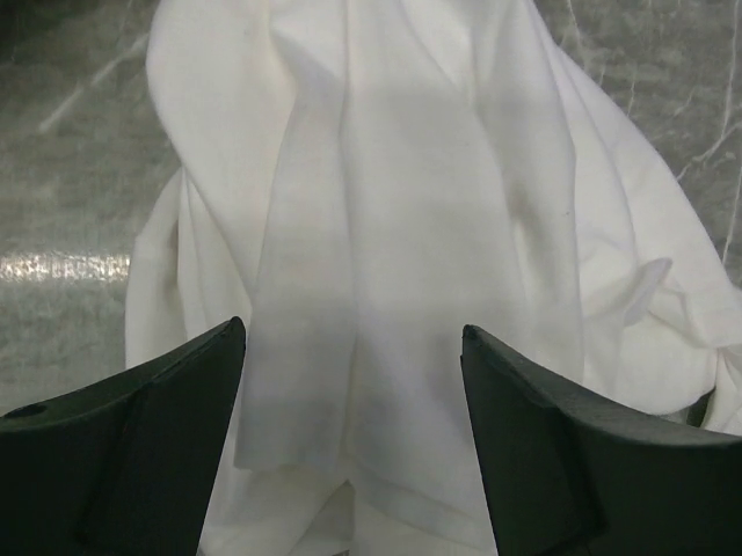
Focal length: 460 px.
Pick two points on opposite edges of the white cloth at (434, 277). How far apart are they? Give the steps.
Real size ~ 29.6 cm
Edge pixels: (130, 277), (726, 277)
Apparent size = 726 - 130 = 596 px
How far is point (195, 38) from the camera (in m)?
0.169
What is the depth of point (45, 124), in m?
0.186
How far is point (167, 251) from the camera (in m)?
0.184
